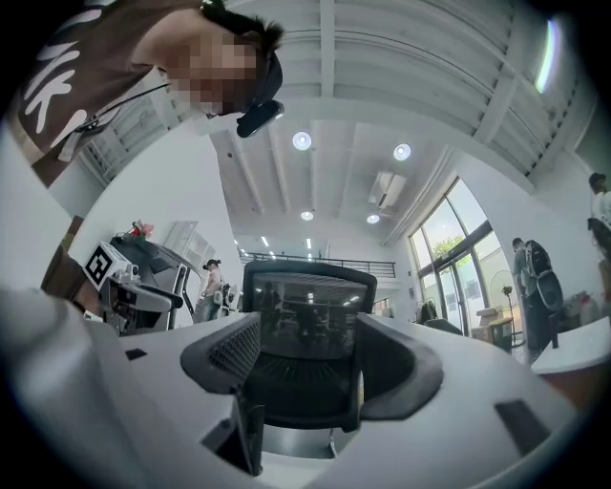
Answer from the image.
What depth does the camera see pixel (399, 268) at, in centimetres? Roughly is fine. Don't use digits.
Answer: Five hundred ninety centimetres.
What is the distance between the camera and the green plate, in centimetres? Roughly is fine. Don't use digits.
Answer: No green plate visible.
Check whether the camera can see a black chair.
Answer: Yes.
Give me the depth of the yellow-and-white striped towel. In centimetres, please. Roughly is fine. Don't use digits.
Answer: Not in the image.
